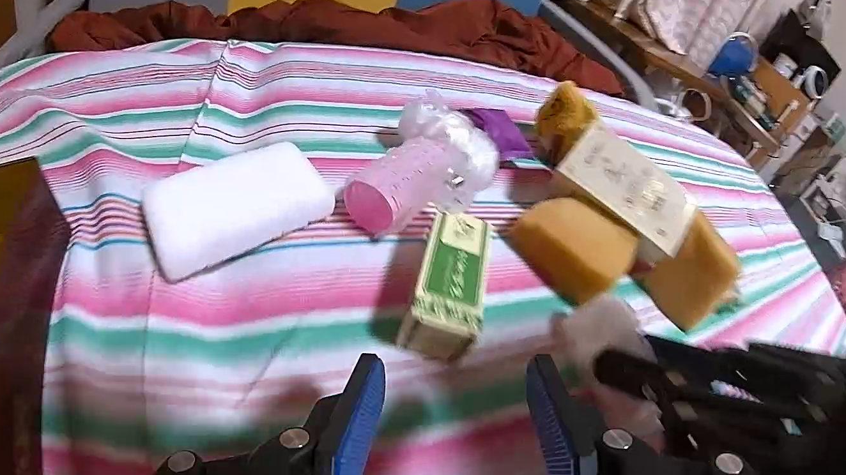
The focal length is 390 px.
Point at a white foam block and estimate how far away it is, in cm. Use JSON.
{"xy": [209, 214], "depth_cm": 15.6}
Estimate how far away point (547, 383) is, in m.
0.100
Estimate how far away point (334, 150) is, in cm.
24.1
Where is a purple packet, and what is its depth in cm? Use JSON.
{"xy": [496, 124], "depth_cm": 27.3}
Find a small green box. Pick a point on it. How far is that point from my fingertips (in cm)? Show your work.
Where the fingertips would meet: pixel (453, 360), depth ≈ 13.1 cm
Small green box: pixel (443, 320), depth ≈ 15.6 cm
Forward = object depth - fingertip depth = 15.6 - 13.1 = 2.5 cm
Right of the fingertips ≈ -0.4 cm
Down from the fingertips ≈ -1.0 cm
Straight-line distance = sqrt(forward^2 + right^2 + down^2) = sqrt(2.5^2 + (-0.4)^2 + (-1.0)^2) = 2.7 cm
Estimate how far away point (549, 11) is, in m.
0.831
